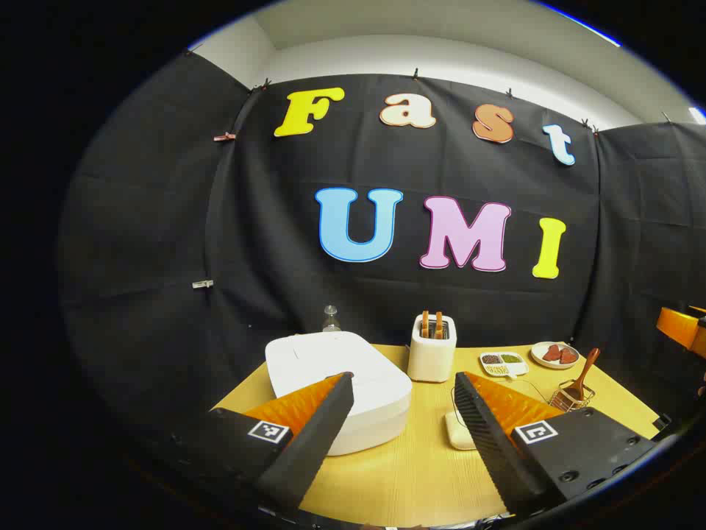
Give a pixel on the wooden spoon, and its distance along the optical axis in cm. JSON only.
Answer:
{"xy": [583, 372], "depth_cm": 27.8}

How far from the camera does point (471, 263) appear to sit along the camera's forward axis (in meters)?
0.812

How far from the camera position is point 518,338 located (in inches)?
31.53

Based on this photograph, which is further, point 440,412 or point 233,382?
point 233,382

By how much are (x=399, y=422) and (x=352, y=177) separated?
0.882 meters

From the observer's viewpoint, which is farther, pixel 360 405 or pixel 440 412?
pixel 440 412

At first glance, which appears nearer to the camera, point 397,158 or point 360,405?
point 360,405

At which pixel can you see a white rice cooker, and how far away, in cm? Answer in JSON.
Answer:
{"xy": [375, 397], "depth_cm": 30.7}

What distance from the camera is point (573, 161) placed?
609mm

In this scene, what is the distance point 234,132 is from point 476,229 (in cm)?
123.0

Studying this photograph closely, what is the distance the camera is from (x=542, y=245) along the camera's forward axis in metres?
0.733

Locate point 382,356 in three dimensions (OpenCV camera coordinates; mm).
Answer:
(55, 216, 453)

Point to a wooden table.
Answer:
[407, 470]

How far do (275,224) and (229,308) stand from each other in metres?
0.466

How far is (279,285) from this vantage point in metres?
0.913

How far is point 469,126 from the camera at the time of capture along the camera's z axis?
2.406ft

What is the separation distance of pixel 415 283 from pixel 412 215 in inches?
11.46

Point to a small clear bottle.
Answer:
(331,317)

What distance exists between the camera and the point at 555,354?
0.565 m

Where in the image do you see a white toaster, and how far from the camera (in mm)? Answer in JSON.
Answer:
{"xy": [432, 346], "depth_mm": 554}

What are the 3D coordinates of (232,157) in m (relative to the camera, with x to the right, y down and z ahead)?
(-0.595, -0.555, 0.885)

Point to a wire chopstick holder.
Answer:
(571, 403)

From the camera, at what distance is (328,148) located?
2.806 ft
